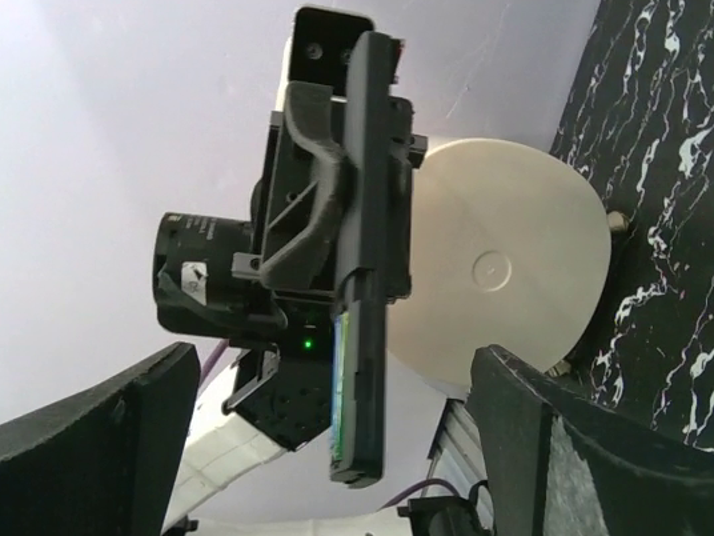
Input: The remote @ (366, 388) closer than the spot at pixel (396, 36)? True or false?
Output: True
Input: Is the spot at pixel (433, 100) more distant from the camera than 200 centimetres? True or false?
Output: False
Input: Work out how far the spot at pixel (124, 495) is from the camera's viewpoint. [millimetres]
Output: 100
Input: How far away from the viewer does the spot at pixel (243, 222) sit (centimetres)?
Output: 33.9
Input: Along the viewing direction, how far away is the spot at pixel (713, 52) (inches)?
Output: 20.3
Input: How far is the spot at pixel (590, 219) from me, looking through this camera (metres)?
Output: 0.527
